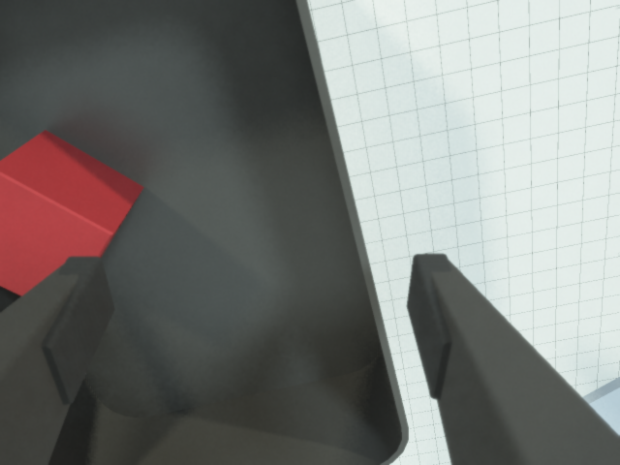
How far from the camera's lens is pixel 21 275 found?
157 mm

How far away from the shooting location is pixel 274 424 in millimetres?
213

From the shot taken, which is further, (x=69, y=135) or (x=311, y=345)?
(x=311, y=345)

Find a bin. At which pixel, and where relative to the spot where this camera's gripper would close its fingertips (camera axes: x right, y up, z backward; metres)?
[211, 234], offset (-0.025, 0.011, -0.070)

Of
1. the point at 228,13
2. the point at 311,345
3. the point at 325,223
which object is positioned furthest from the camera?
the point at 311,345

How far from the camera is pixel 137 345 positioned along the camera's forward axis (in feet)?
0.710

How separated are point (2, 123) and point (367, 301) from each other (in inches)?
5.73

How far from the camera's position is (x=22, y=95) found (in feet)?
0.550

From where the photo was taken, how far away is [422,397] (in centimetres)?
23.9

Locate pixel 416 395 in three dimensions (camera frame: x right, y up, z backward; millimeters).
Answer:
(49, -75, -239)

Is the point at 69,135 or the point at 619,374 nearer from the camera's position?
the point at 69,135

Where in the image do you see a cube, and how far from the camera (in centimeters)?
(56, 208), 14.7 centimeters

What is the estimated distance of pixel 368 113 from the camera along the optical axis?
0.177 m

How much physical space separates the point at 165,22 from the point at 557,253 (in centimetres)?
16.6

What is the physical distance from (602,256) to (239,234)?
5.64 inches

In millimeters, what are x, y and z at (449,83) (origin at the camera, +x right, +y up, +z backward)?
(47, 50, -173)

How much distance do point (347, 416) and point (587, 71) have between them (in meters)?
0.153

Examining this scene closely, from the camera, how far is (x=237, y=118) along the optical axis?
173 mm

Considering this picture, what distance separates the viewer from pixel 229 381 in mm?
227
